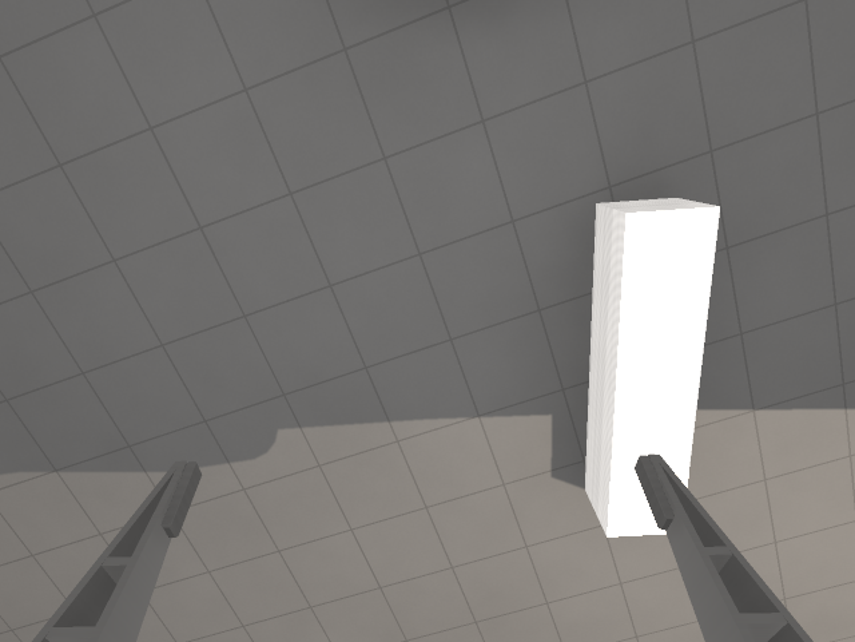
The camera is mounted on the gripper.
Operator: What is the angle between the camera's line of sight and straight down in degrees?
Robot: 19 degrees
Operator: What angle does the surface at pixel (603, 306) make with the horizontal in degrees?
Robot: 90 degrees
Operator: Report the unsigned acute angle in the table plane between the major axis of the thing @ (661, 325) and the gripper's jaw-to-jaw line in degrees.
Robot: 86 degrees
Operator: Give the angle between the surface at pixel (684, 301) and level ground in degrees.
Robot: 0 degrees
